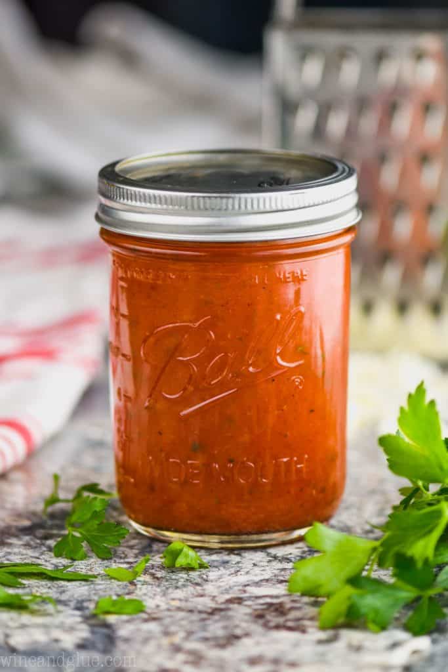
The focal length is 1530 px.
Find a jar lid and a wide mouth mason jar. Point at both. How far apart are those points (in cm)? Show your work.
Jar lid: at (227, 195), depth ≈ 50.1 cm
Wide mouth mason jar: at (227, 340), depth ≈ 50.9 cm
Gap in the image plane ≈ 4.8 cm
Depth gap = 50.9 - 50.1 = 0.8 cm
Straight-line distance = √(gap in the image plane² + depth gap²) = √(4.8² + 0.8²) = 4.9 cm
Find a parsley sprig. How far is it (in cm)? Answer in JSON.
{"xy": [86, 523], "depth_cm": 53.3}
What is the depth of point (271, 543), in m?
0.54
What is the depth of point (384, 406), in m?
0.68
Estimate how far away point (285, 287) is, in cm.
51.3
